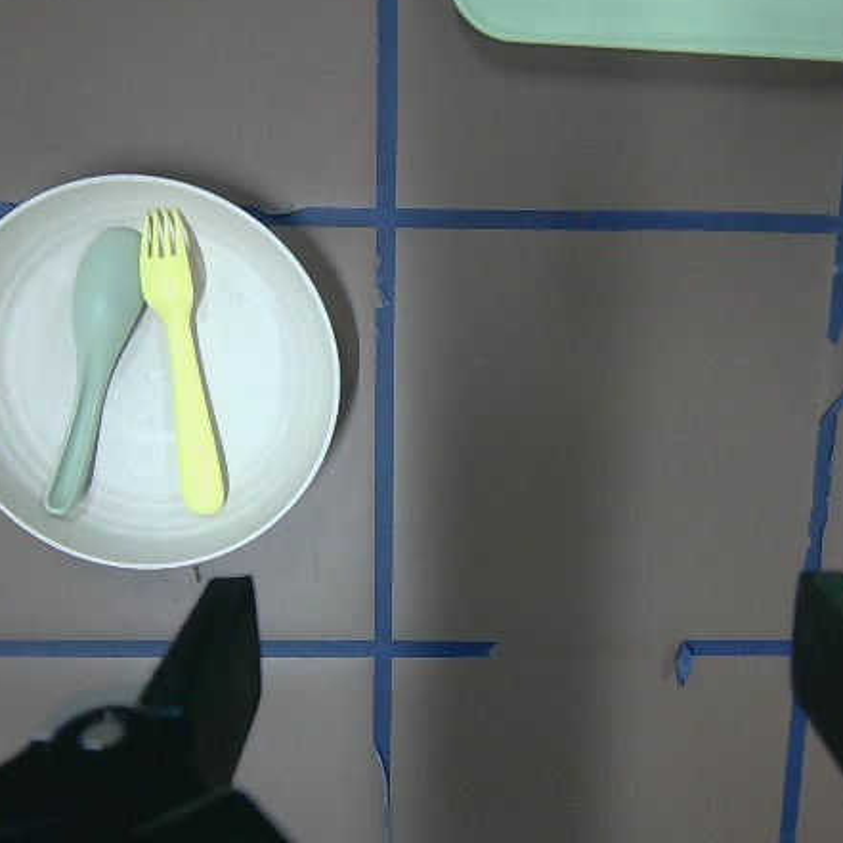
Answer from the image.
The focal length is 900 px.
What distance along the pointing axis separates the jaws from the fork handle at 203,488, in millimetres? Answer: approximately 295 mm
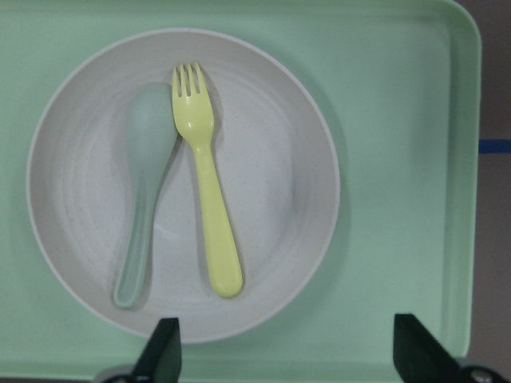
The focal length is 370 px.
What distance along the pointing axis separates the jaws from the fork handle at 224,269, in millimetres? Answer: approximately 97 mm
